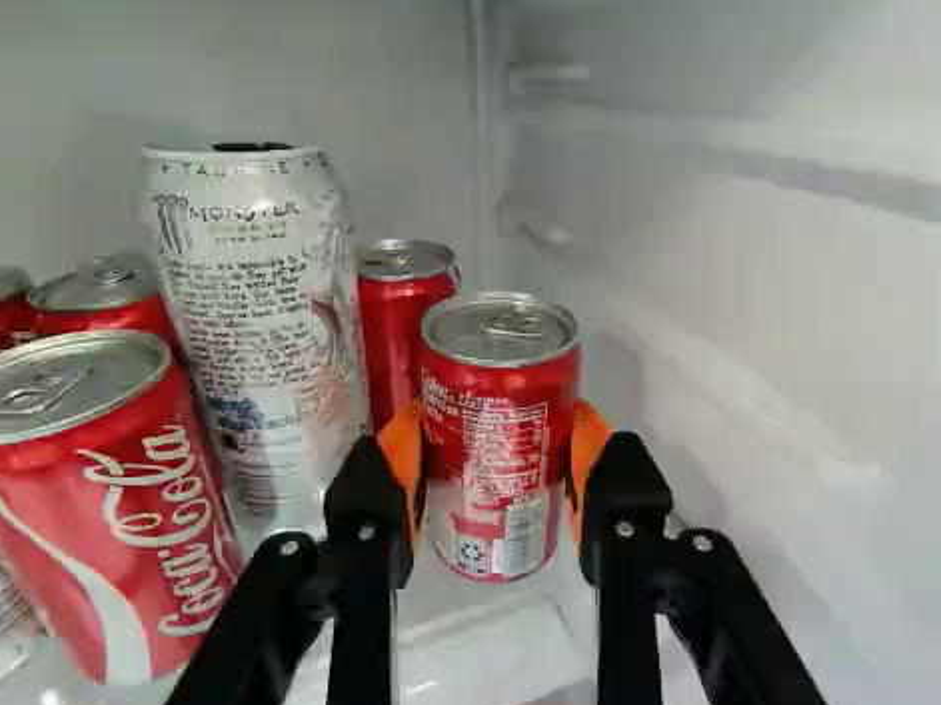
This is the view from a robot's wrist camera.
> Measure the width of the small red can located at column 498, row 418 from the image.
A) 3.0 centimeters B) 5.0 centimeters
B) 5.0 centimeters
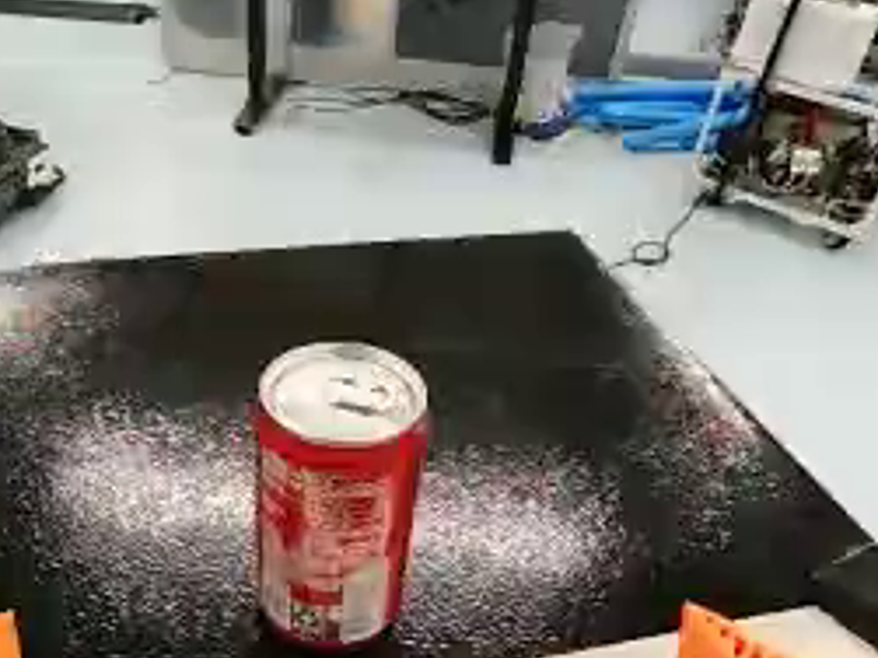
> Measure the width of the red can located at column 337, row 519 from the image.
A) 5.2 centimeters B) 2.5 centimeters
A) 5.2 centimeters
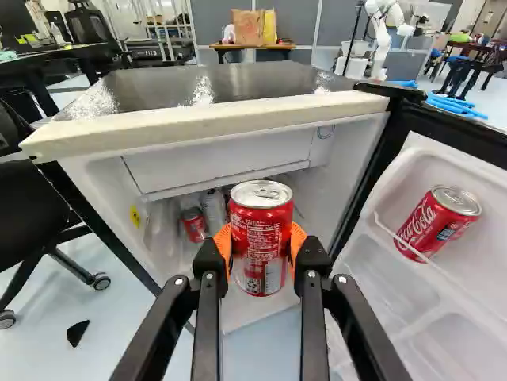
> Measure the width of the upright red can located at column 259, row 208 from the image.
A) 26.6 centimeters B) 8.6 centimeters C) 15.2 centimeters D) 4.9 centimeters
D) 4.9 centimeters
